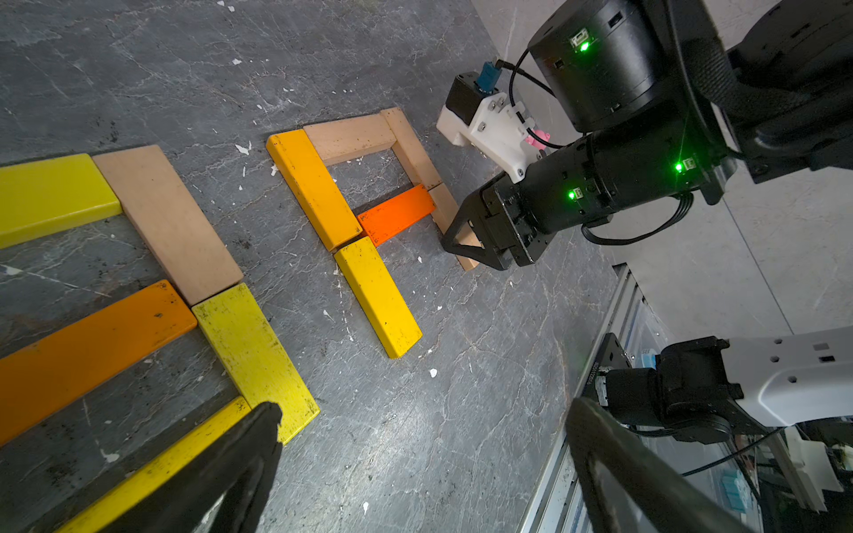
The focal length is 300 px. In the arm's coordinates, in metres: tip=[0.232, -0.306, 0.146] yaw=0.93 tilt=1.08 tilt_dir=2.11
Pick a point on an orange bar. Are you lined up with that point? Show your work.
Orange bar: at (395, 215)
Spot straight below the gripper: (312, 421)
Error right in the image ≈ 0.047 m
Error up in the image ≈ 0.155 m
Image right, in the arm's axes = (cos(yaw), sin(yaw)) = (cos(0.93), sin(0.93)) = (0.598, 0.802)
Image up, in the arm's axes = (-sin(yaw), cos(yaw)) = (-0.802, 0.598)
Move = error right × image right + error up × image up = 0.047 × (0.598, 0.802) + 0.155 × (-0.802, 0.598) = (-0.096, 0.130) m
Target = tip + move = (0.232, -0.306) + (-0.096, 0.130) = (0.136, -0.176) m
Distance to move = √((-0.096)² + 0.130²) = 0.162 m
Lined up (within 0.02 m)? 0.162 ≥ 0.02, so no
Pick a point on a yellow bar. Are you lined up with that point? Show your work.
Yellow bar: at (232, 320)
Spot straight below the gripper: (312, 421)
Error right in the image ≈ -0.054 m
Error up in the image ≈ 0.048 m
Image right, in the arm's axes = (cos(yaw), sin(yaw)) = (cos(0.93), sin(0.93)) = (0.598, 0.802)
Image up, in the arm's axes = (-sin(yaw), cos(yaw)) = (-0.802, 0.598)
Move = error right × image right + error up × image up = -0.054 × (0.598, 0.802) + 0.048 × (-0.802, 0.598) = (-0.071, -0.015) m
Target = tip + move = (0.232, -0.306) + (-0.071, -0.015) = (0.161, -0.321) m
Distance to move = √((-0.071)² + (-0.015)²) = 0.073 m
Lined up (within 0.02 m)? 0.073 ≥ 0.02, so no
